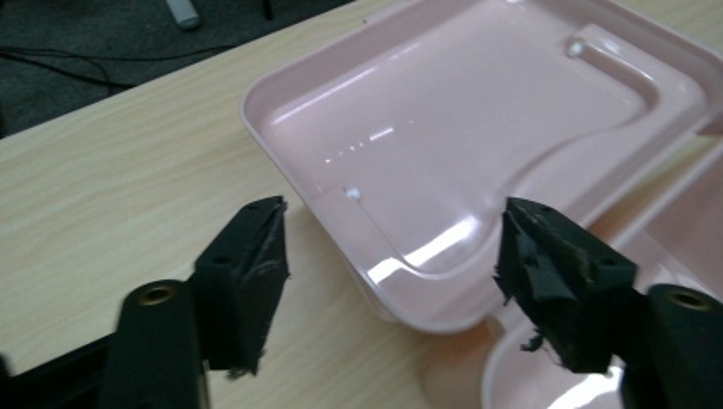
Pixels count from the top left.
Q1. I'd like to know which is nearer the camera: the spot at x=524, y=21 or the spot at x=138, y=103.
A1. Looks like the spot at x=524, y=21.

Q2. In terms of depth, which comes first from the camera: the spot at x=590, y=96 or the spot at x=118, y=225?
A2. The spot at x=590, y=96 is in front.

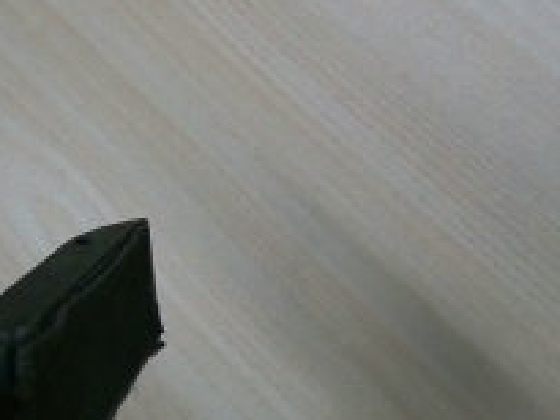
Q3. I'd like to know which is nearer the camera: the spot at x=143, y=121 or the spot at x=367, y=407.
A3. Looks like the spot at x=367, y=407.

Q4. In terms of depth, which comes first from the camera: the spot at x=42, y=418 or the spot at x=228, y=145?
A4. The spot at x=42, y=418 is in front.

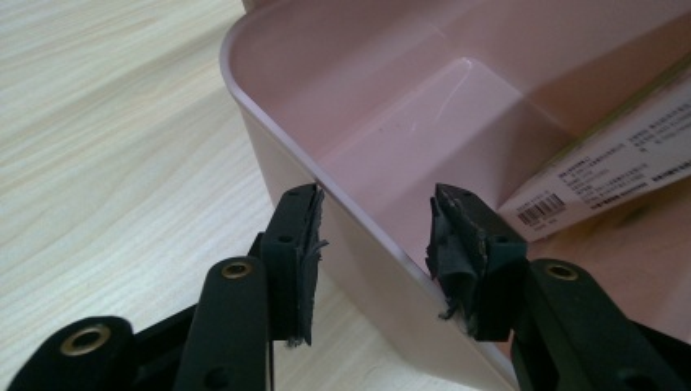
Q5. I'd like to know which is nearer the camera: the spot at x=74, y=121 or the spot at x=294, y=318.
A5. Looks like the spot at x=294, y=318.

Q6. In terms of depth, which comes first from the camera: the spot at x=126, y=238 or the spot at x=636, y=183?
A6. The spot at x=636, y=183 is in front.

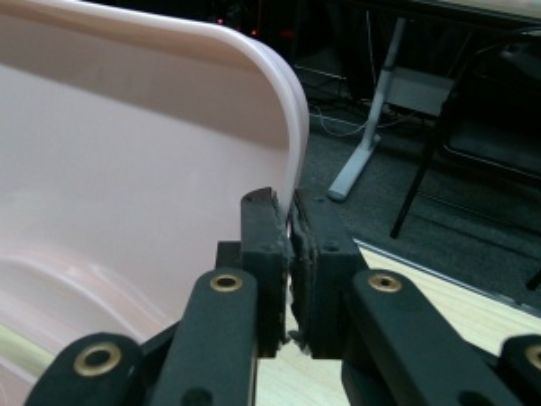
Q7. I'd like to know which is nearer the camera: the spot at x=500, y=225 or the spot at x=2, y=180.
A7. Looks like the spot at x=2, y=180.

Q8. In terms of depth, which comes first from the camera: the spot at x=54, y=49 or the spot at x=326, y=97?
A8. The spot at x=54, y=49 is in front.

